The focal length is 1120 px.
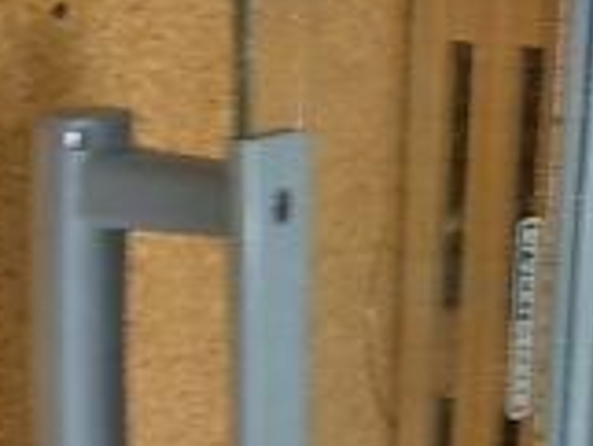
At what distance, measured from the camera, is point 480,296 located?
1.196ft

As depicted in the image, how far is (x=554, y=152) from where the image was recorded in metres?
0.337

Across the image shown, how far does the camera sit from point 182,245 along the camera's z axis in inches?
11.40

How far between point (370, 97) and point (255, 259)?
163 mm

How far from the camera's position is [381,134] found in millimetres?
365

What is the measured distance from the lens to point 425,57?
366 mm

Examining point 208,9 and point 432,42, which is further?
point 432,42

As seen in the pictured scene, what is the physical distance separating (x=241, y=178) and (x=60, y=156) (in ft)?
0.127

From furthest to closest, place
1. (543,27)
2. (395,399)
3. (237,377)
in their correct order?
(395,399)
(543,27)
(237,377)

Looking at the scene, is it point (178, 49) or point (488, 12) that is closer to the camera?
point (178, 49)

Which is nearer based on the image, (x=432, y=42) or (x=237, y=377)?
(x=237, y=377)

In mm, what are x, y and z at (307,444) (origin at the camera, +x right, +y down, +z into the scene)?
(2, 44, 226)

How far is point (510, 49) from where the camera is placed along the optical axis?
34.8cm

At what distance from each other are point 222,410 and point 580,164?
0.129 m

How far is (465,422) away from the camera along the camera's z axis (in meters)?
0.373

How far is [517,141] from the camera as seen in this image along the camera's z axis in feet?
1.143

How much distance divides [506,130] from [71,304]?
0.568 feet

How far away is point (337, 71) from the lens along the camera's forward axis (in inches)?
13.35

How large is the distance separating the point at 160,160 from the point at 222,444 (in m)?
0.123

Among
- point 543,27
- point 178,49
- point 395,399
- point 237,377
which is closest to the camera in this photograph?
point 237,377

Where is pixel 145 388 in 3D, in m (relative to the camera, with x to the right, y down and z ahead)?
(-0.037, 0.041, 0.285)

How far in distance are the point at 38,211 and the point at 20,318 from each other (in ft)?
0.120

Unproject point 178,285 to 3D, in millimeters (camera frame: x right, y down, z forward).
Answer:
(-30, 16, 290)
